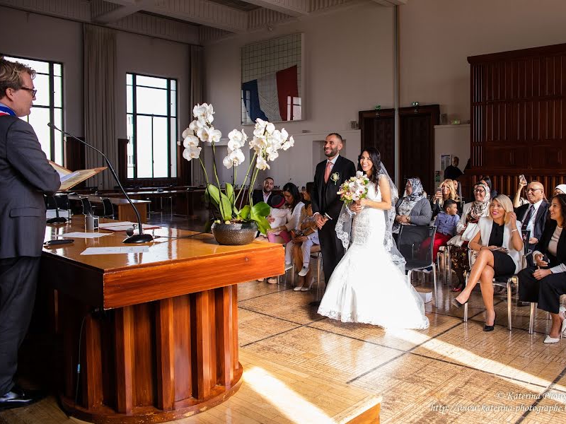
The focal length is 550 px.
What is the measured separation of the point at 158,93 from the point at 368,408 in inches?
644

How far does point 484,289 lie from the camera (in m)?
4.73

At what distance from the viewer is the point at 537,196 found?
602 cm

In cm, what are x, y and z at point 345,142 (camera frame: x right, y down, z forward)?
(161, -179, 1416)

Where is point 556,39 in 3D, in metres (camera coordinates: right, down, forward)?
(5.19, -3.28, 10.51)

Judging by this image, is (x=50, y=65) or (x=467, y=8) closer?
(x=467, y=8)

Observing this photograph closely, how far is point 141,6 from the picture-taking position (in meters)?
13.5

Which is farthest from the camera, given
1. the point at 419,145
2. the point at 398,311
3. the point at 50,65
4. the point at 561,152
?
the point at 50,65

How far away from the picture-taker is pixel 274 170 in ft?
52.3

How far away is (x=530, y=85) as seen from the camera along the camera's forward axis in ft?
33.3

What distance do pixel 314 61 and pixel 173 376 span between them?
1321cm

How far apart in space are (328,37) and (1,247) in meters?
13.0

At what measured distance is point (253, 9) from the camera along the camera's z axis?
16.0 m

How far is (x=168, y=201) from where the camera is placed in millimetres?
17248

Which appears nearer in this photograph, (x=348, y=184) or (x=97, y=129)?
(x=348, y=184)

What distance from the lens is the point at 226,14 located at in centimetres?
1580

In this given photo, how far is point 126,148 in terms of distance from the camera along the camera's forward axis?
665 inches

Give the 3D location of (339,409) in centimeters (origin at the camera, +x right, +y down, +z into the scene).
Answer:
(27, 93, 260)

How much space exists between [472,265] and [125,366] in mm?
3680

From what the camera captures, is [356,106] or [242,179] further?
[242,179]

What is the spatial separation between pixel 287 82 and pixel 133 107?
5117mm

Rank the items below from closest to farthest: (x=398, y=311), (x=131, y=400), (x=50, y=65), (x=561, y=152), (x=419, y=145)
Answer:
1. (x=131, y=400)
2. (x=398, y=311)
3. (x=561, y=152)
4. (x=419, y=145)
5. (x=50, y=65)

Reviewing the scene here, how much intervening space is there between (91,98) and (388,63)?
330 inches
